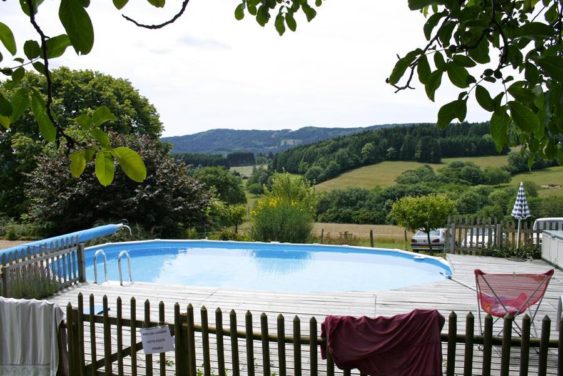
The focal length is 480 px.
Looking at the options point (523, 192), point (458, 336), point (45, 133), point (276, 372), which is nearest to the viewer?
point (45, 133)

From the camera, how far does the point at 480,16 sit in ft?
6.03

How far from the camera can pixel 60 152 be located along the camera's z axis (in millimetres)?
16656

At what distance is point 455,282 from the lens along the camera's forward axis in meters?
7.91

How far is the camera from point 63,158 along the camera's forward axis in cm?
1625

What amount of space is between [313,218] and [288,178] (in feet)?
9.54

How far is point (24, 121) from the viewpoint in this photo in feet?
69.7

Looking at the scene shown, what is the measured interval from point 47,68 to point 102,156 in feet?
0.95

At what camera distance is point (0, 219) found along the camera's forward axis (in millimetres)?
19141

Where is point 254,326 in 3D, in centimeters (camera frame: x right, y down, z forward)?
(-33, 169, 584)

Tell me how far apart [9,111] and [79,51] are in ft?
1.28

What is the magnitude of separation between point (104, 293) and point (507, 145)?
21.9ft

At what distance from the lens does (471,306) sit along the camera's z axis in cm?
652

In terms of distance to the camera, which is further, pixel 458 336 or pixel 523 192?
pixel 523 192

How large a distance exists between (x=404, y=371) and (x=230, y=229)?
57.0 ft

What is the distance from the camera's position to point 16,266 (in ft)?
22.1

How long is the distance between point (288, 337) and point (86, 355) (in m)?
2.46

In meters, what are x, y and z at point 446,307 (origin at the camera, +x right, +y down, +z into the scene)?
(2.25, 1.62, 6.51)

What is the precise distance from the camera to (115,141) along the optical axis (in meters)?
16.2

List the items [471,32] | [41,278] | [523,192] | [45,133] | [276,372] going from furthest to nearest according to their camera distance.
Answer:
1. [523,192]
2. [41,278]
3. [276,372]
4. [471,32]
5. [45,133]

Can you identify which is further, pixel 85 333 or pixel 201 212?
pixel 201 212

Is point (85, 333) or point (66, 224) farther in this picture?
point (66, 224)

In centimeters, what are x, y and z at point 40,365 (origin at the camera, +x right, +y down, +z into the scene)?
(-210, 154, 417)
